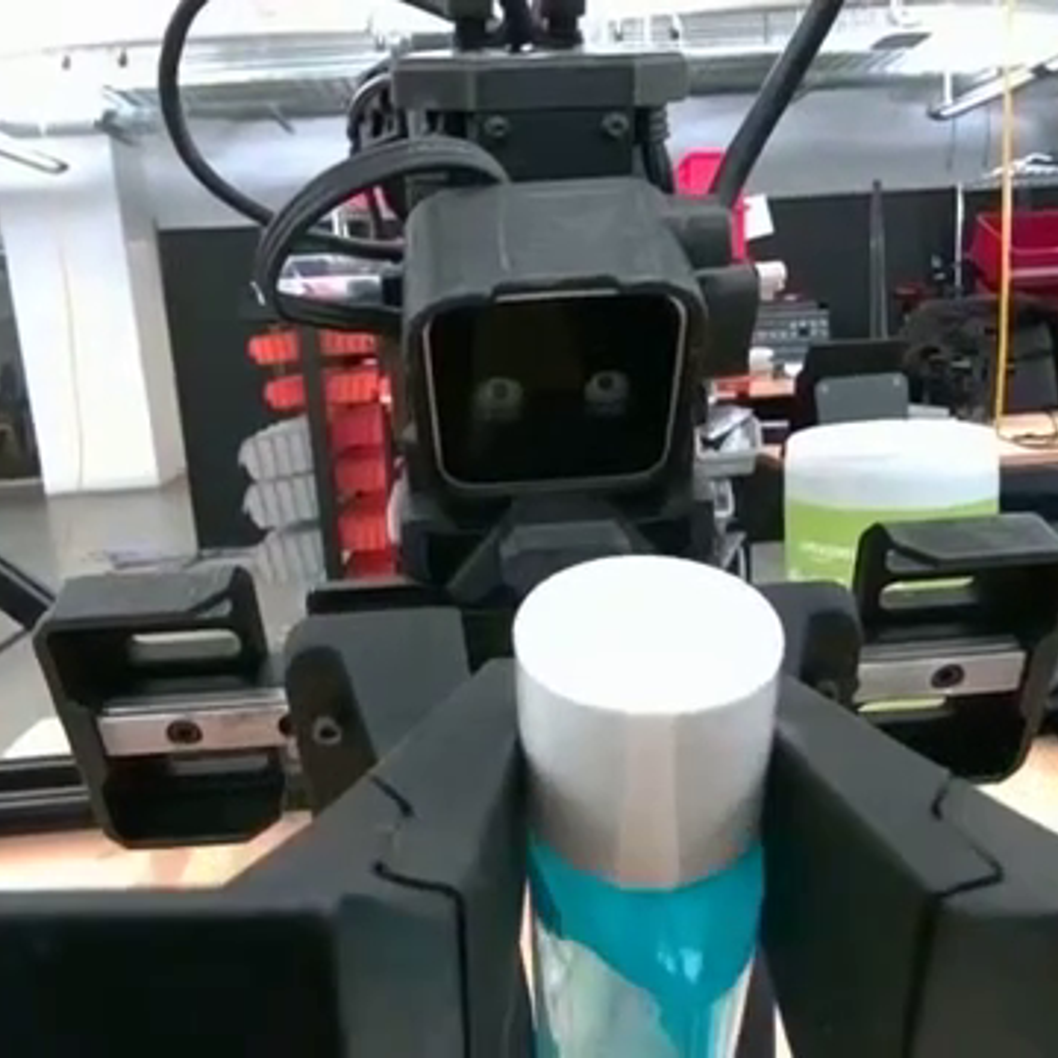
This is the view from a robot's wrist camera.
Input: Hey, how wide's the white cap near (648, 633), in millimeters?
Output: 21 mm
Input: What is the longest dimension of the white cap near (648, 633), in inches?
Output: 1.2 in
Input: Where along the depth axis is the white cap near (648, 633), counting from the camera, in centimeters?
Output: 8.3 cm
